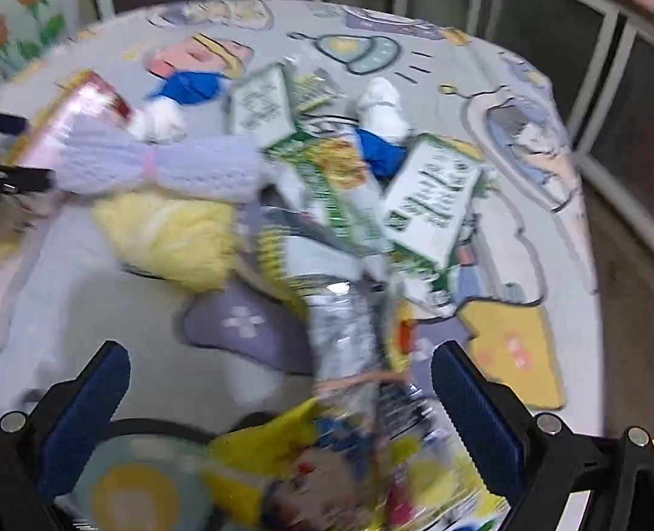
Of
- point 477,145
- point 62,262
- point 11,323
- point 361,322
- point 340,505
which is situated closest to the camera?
point 340,505

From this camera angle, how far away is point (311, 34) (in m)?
0.50

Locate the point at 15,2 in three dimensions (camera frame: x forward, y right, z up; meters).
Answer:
(1.040, -1.569, 1.350)

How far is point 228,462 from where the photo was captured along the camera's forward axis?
0.14m

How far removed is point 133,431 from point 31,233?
190mm

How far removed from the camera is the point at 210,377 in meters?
0.18

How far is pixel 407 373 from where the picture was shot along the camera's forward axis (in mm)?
143

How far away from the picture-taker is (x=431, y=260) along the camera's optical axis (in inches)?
8.84

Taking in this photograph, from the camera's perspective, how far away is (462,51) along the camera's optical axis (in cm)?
51.1

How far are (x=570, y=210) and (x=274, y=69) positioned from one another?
12.30 inches

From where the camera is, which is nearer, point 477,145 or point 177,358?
point 177,358

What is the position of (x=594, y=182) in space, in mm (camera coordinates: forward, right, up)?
(1033, 938, 259)

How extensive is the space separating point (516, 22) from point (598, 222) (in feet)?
2.56

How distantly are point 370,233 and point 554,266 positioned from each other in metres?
0.16

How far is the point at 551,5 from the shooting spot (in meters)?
0.87

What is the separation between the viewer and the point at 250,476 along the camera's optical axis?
0.452ft

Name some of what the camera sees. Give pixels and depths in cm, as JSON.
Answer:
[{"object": "yellow snack wrapper", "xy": [343, 487], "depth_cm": 11.8}]

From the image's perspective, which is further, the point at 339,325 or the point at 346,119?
the point at 346,119
